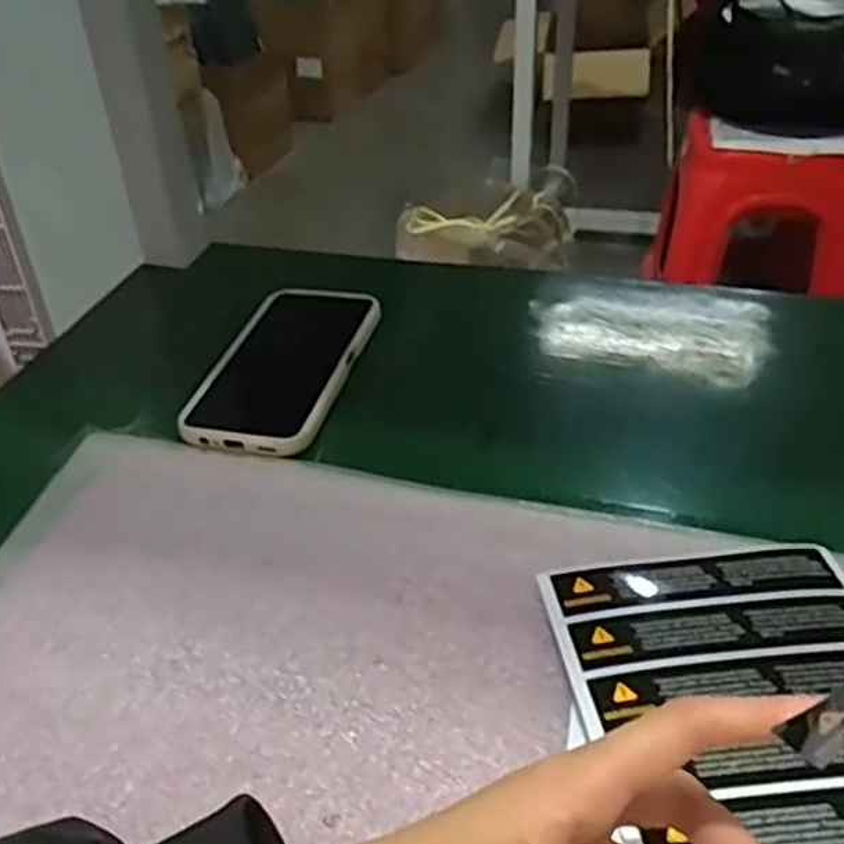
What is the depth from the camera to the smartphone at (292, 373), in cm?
57.0
